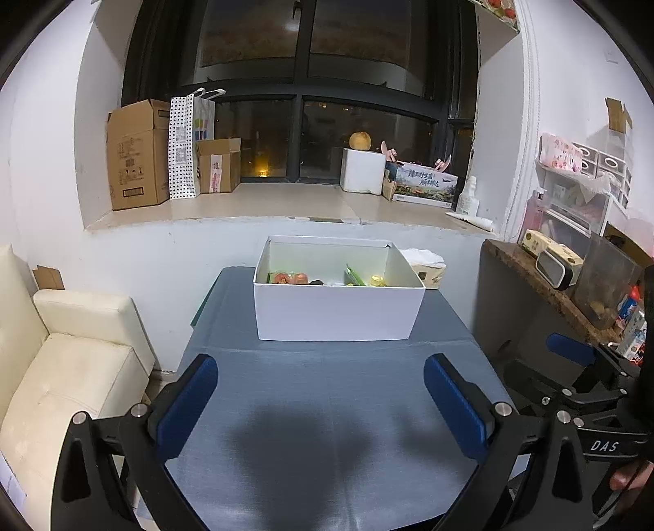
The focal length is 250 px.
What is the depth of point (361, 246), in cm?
57.3
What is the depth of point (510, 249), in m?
0.677
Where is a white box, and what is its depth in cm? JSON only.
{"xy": [335, 312], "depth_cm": 40.8}
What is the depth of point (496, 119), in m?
0.636
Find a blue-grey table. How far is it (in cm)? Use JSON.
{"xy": [327, 392], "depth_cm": 35.4}
